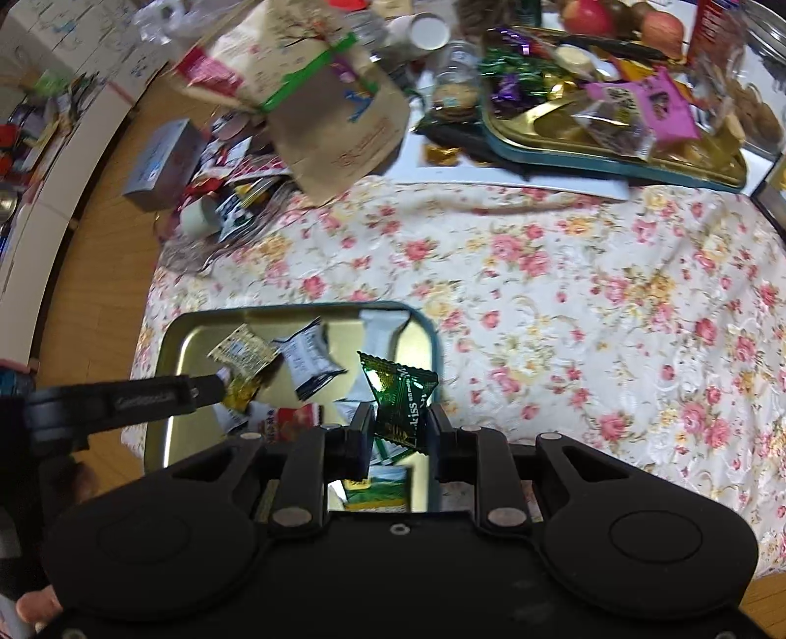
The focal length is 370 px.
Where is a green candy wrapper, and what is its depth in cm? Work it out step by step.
Position in the image: (402, 389)
Endpoints: (382, 437), (401, 364)
Apparent size = √((401 - 382)² + (437 - 364)²) = 75 px
Physical size ≈ 3.0 cm
Depth = focal length × physical size / apparent size = 370 × 3.0 / 75 = 14.8 cm
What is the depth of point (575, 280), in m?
0.289
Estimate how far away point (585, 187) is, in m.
0.291
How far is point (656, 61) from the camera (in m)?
0.253
